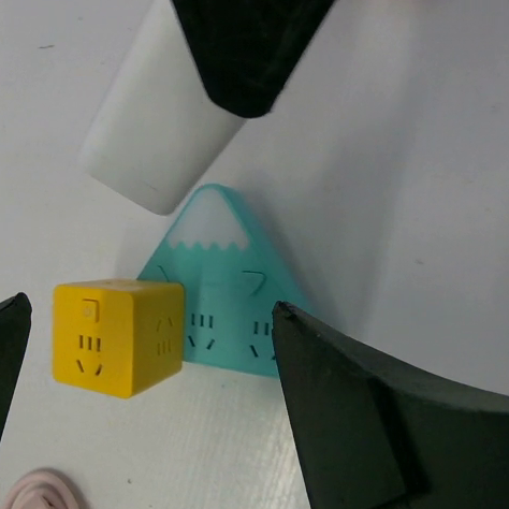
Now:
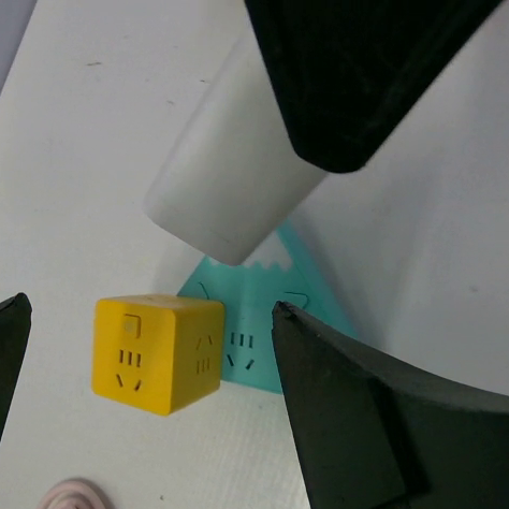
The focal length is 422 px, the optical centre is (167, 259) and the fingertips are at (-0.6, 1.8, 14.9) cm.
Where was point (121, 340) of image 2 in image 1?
[81, 326]
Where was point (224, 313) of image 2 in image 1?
[184, 294]
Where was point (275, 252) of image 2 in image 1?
[231, 232]
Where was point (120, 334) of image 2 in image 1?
[79, 319]
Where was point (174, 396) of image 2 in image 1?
[136, 379]
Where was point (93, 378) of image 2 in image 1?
[54, 365]
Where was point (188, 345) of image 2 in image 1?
[148, 327]
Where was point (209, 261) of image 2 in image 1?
[167, 243]
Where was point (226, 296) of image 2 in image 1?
[185, 278]
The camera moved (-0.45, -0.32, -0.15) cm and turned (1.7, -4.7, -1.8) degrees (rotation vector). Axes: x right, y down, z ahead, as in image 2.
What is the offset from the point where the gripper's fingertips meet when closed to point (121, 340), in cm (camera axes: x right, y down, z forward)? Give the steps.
In image 1: (81, 326)
Lens distortion: small
Corrected for the turn = (81, 326) rotated by (-1.7, 4.7, 1.8) degrees = (114, 336)
Shift in x = 114 - 121 = -7 px, too small to triangulate
Estimated depth ~ 24.4 cm
Right of the camera = (x - centre x) * depth / focal length = (121 - 167) * 24.4 / 422 = -2.7 cm
Down from the camera = (y - centre y) * depth / focal length = (340 - 259) * 24.4 / 422 = 4.7 cm
Offset = (right, down, depth) - fingertips = (-2.7, 4.7, 24.4) - (-0.6, 1.8, 14.9) = (-2.1, 2.9, 9.5) cm
Between the fingers? no
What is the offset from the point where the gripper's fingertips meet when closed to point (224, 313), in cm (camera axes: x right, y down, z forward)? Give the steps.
In image 1: (184, 294)
Lens distortion: small
Corrected for the turn = (184, 294) rotated by (-1.7, 4.7, 1.8) degrees = (218, 308)
Shift in x = 218 - 224 = -6 px, too small to triangulate
Estimated depth ~ 27.2 cm
Right of the camera = (x - centre x) * depth / focal length = (224 - 167) * 27.2 / 422 = 3.7 cm
Down from the camera = (y - centre y) * depth / focal length = (313 - 259) * 27.2 / 422 = 3.5 cm
Offset = (right, down, depth) - fingertips = (3.7, 3.5, 27.2) - (-0.6, 1.8, 14.9) = (4.3, 1.7, 12.3) cm
Between the fingers? no
